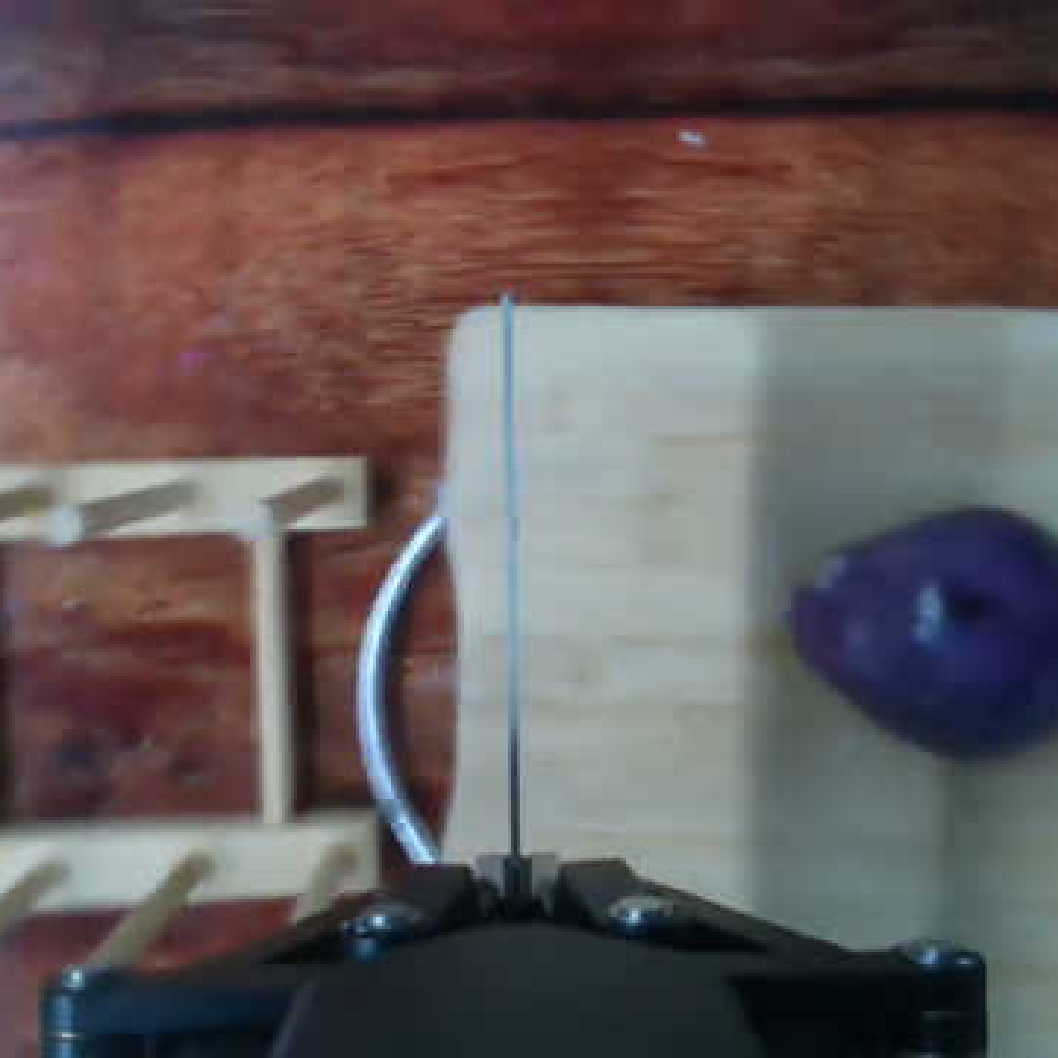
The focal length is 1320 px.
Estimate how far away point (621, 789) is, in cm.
39.9
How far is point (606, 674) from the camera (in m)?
0.40
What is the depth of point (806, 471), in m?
0.39
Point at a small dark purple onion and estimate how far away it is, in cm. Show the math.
Pixel: (953, 618)
Opposite edges: (886, 533), (1034, 738)
Size in pixels = √((1034 - 886)² + (738 - 533)²) = 253 px
Physical size ≈ 7.0 cm
Distance = focal length × physical size / size in pixels = 1320 × 7.0 / 253 = 36.5 cm
